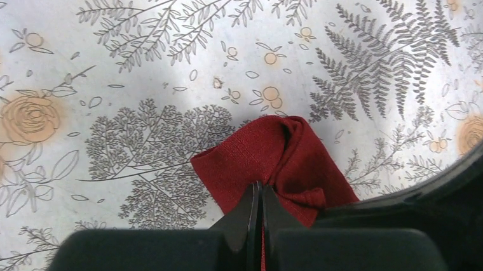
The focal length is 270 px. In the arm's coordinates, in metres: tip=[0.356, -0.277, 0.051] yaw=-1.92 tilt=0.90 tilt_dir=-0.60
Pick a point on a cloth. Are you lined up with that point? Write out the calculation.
Cloth: at (274, 153)
Where the gripper would land if lowered straight down: (245, 179)
Error right in the picture ≈ 0.011 m
Error up in the picture ≈ 0.019 m
Picture right, in the arm's axes = (cos(yaw), sin(yaw)) = (cos(-1.92), sin(-1.92)) = (-0.342, -0.940)
Picture up, in the arm's axes = (-sin(yaw), cos(yaw)) = (0.940, -0.342)
Move = error right × picture right + error up × picture up = 0.011 × (-0.342, -0.940) + 0.019 × (0.940, -0.342) = (0.014, -0.017) m
Goal = tip + move = (0.356, -0.277) + (0.014, -0.017) = (0.370, -0.294) m
Distance to move = √(0.014² + (-0.017)²) = 0.022 m
Lined up (within 0.02 m)? 0.022 ≥ 0.02, so no
